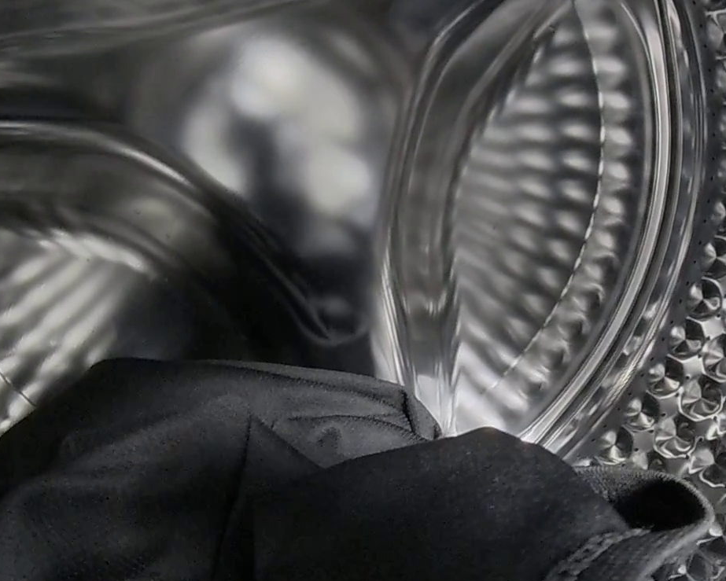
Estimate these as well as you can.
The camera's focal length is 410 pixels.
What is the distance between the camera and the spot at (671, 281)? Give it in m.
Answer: I'd say 0.240 m.
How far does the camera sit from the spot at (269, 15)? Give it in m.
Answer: About 0.140 m.
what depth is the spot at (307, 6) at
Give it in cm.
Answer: 14.1 cm from the camera.
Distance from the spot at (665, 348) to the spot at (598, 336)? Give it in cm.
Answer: Somewhere around 4.6 cm.
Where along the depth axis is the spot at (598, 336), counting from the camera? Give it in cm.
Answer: It's 26.0 cm away.
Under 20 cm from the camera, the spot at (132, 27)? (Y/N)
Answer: Y
